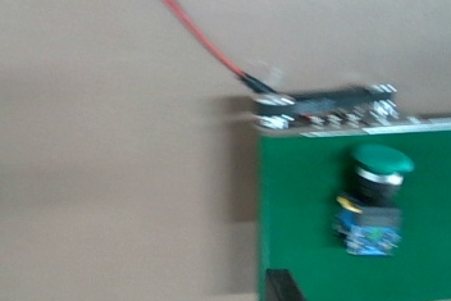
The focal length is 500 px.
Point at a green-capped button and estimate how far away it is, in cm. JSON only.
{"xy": [377, 159], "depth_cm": 37.5}
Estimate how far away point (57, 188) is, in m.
0.432
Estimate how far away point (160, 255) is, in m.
0.453
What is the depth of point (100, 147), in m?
0.429
